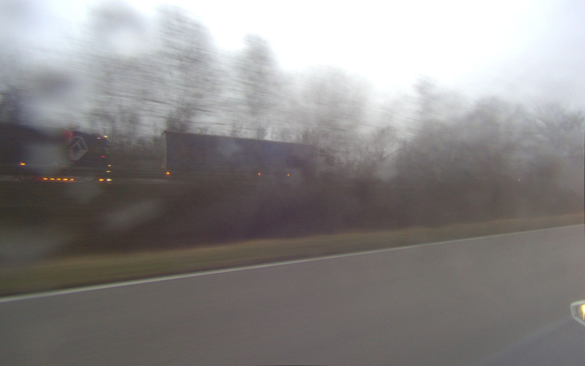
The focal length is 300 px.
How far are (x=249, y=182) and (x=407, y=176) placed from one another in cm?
971

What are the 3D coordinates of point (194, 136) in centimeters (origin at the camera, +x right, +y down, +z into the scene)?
(-328, -153, 984)

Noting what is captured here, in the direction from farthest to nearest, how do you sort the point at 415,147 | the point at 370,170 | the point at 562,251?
the point at 415,147 → the point at 370,170 → the point at 562,251

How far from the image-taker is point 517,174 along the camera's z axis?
2208cm

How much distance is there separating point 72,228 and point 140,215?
1.53 meters

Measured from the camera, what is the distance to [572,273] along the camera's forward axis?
17.7 ft

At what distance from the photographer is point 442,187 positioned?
15412 millimetres

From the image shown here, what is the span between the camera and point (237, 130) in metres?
11.6

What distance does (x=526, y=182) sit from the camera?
1989cm

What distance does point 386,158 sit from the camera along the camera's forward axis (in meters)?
14.3

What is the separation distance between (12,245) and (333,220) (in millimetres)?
9350

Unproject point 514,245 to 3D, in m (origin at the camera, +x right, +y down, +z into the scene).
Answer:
(5.65, 1.50, 7.70)

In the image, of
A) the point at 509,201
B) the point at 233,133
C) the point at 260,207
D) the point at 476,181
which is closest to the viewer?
the point at 260,207

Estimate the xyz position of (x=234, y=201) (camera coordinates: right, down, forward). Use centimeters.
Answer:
(-196, 51, 982)

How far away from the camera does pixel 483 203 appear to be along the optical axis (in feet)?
56.4

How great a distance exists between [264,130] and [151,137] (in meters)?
4.22

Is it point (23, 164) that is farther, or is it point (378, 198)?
point (378, 198)

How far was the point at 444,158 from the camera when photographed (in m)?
16.8

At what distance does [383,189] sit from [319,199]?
3.51 metres

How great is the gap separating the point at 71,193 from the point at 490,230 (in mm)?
12950

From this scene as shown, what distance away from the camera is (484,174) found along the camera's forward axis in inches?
708

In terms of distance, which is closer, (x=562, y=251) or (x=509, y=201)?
(x=562, y=251)

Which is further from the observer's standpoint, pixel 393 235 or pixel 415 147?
pixel 415 147
